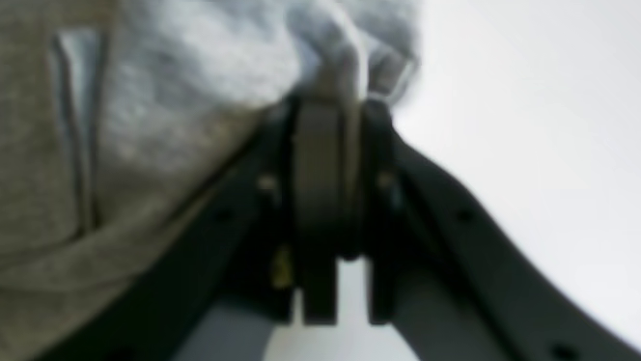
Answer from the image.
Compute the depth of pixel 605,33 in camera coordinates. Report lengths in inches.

around 6 in

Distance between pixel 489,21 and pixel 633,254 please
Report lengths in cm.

around 8 cm

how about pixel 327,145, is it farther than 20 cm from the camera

no

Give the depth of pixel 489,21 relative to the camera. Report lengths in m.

around 0.14 m

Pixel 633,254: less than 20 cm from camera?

yes

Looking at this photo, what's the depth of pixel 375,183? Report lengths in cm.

around 9 cm

